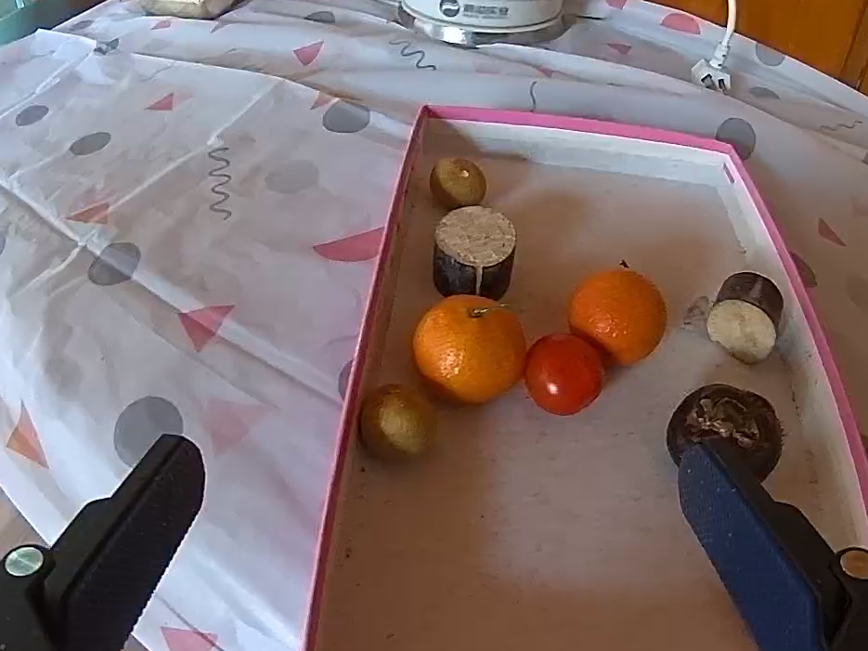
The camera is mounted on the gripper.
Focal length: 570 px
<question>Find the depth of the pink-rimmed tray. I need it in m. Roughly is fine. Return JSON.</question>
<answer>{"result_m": 0.16}</answer>
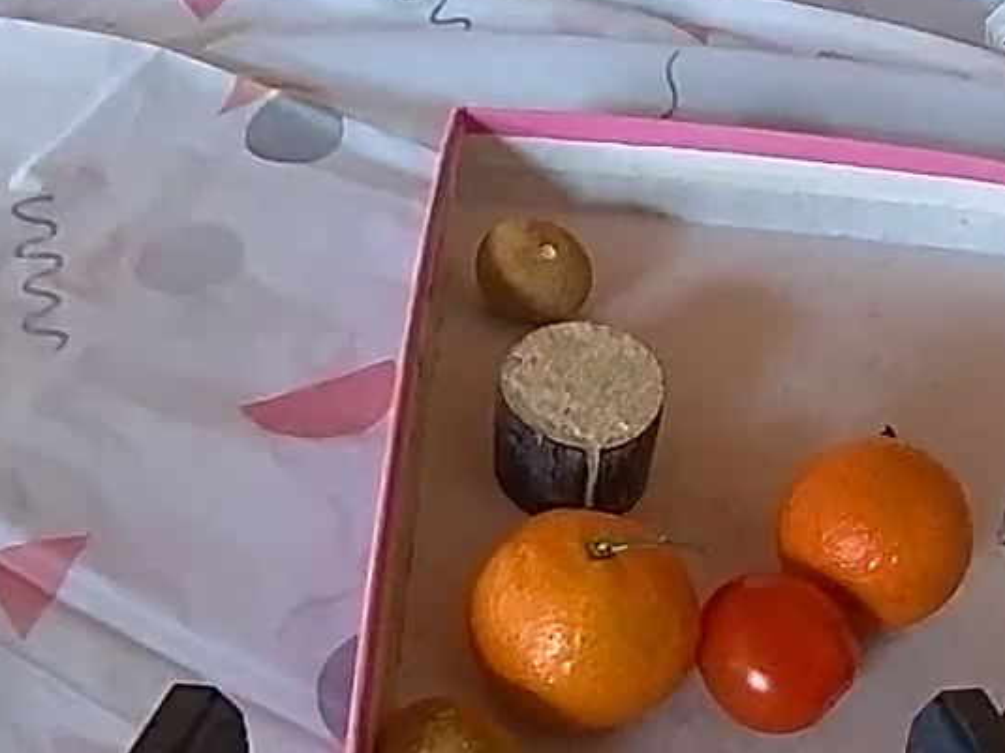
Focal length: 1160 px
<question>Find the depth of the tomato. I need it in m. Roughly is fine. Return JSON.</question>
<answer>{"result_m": 0.20}</answer>
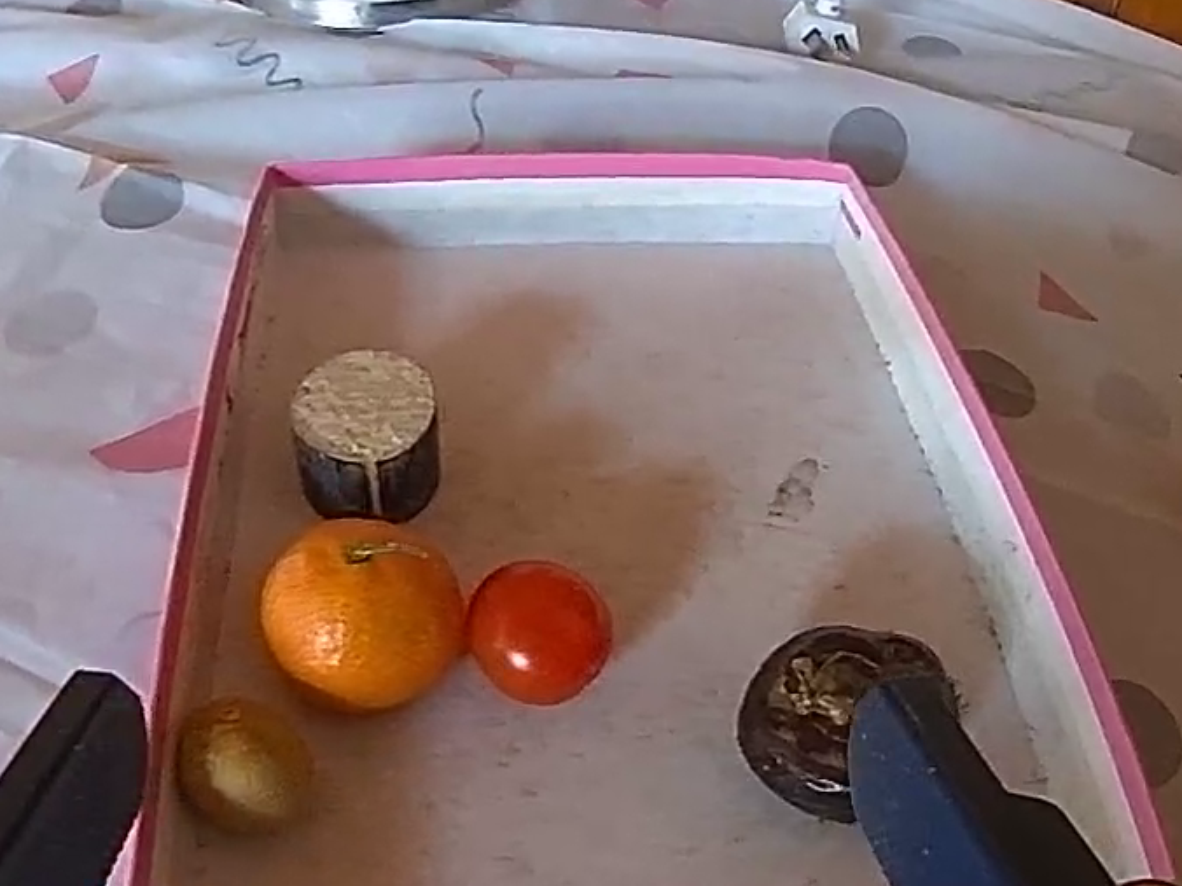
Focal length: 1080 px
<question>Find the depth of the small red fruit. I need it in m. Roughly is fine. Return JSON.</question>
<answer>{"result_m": 0.21}</answer>
